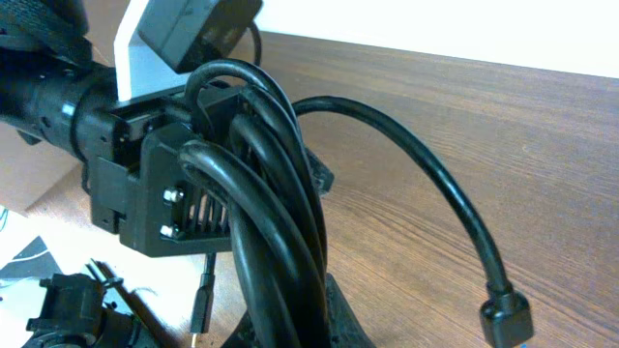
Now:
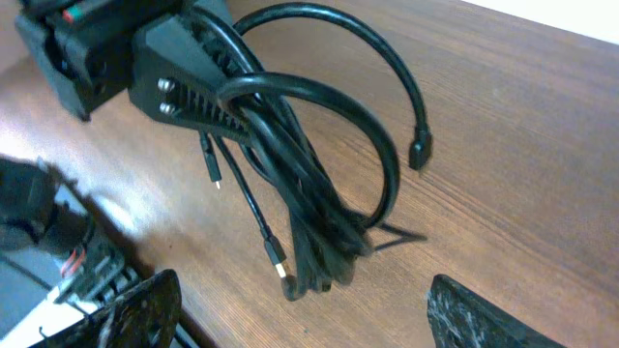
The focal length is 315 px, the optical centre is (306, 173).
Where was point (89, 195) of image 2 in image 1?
[134, 291]
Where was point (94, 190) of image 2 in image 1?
[138, 287]
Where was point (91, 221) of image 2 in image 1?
[136, 321]
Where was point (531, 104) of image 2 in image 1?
[567, 157]
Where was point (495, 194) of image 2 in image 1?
[547, 263]
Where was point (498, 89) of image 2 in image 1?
[527, 144]
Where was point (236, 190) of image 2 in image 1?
hidden
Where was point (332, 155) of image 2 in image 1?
[363, 232]
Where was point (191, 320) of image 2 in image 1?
out of view
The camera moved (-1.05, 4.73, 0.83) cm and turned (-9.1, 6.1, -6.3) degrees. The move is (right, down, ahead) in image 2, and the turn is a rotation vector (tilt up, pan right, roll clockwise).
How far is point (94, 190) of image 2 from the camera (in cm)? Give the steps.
Same point in image 1: (138, 287)
Lens distortion: small
With the camera's turn undone = (138, 287) rotated by (9.1, -6.1, 6.3) degrees = (91, 218)
Shift in y = 218 − 190 = 28 px
Pixels from centre = 218 − 173 = 45 px
Depth = (focal length × move down − pixels from centre × move ahead) ÷ shift = (315 × 4.73 − 45 × 0.83) ÷ 28 = (1489.95 − 37.35) ÷ 28 = 1452.6 ÷ 28 = 51.9 cm
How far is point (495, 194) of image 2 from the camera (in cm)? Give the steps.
Same point in image 1: (547, 263)
Lens distortion: small
With the camera's turn undone = (547, 263) rotated by (9.1, -6.1, 6.3) degrees = (483, 228)
Shift in y = 228 − 194 = 34 px
Pixels from centre = 228 − 173 = 55 px
Depth = (focal length × move down − pixels from centre × move ahead) ÷ shift = (315 × 4.73 − 55 × 0.83) ÷ 34 = (1489.95 − 45.65) ÷ 34 = 1444.3 ÷ 34 = 42.5 cm
